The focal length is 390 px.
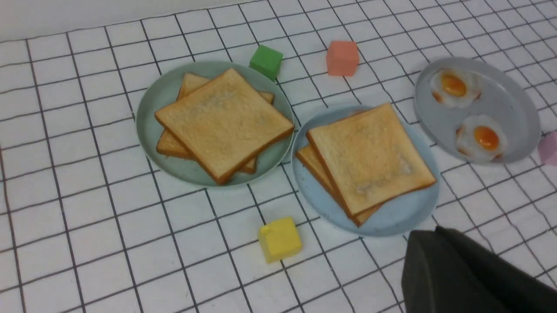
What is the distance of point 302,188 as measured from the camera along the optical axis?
0.46m

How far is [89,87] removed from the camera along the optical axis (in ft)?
1.56

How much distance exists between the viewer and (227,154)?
42.6cm

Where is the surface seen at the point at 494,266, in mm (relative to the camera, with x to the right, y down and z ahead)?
(51, 25, 94)

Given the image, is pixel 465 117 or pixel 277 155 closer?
pixel 277 155

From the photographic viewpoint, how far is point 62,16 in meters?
0.50

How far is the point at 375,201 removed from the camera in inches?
16.94

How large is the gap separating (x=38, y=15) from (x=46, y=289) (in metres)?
0.34

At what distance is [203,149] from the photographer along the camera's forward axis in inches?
16.74

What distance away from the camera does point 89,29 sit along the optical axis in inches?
20.23

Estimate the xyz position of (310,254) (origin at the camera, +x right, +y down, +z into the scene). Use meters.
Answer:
(0.032, 0.101, 0.425)

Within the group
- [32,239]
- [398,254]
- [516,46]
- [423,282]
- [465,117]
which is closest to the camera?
[423,282]

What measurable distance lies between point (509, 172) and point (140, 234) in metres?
0.47

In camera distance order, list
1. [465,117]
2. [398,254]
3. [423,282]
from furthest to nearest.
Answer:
1. [465,117]
2. [398,254]
3. [423,282]

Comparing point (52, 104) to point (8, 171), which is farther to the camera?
point (52, 104)

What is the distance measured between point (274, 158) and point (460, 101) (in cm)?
29.5

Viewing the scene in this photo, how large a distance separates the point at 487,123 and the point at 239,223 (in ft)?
1.23

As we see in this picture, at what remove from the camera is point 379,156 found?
45.4 centimetres

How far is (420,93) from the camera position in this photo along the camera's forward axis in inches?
22.11

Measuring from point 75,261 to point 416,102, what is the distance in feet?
1.46

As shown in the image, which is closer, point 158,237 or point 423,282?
point 423,282

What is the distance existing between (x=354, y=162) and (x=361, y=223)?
0.224ft

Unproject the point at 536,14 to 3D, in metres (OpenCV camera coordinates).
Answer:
(0.461, -0.265, 0.708)
